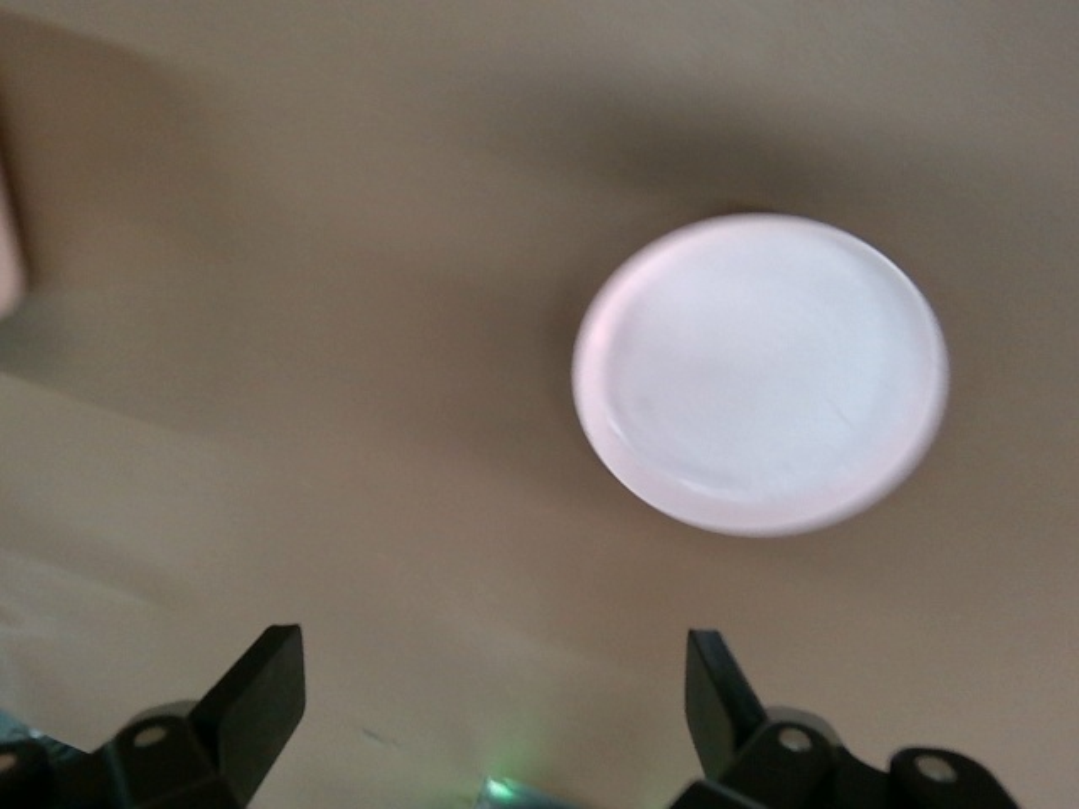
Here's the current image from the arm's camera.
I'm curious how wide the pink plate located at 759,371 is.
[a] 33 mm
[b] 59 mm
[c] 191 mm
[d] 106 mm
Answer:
[c] 191 mm
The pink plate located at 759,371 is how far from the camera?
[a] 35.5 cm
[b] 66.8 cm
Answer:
[a] 35.5 cm
